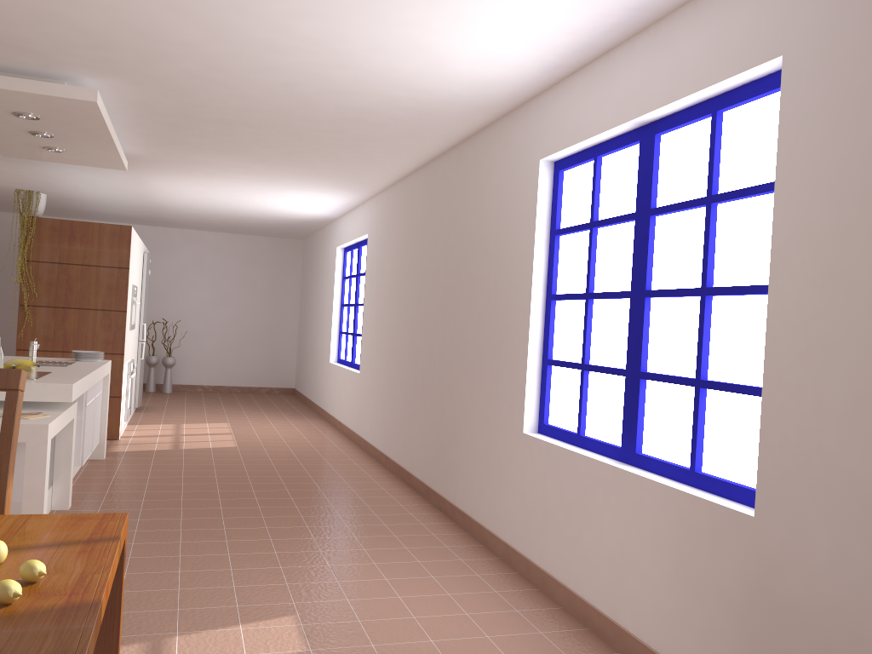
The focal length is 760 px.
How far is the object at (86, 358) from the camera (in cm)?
597.9
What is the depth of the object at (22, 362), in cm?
482.4
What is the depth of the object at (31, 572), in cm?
135.0
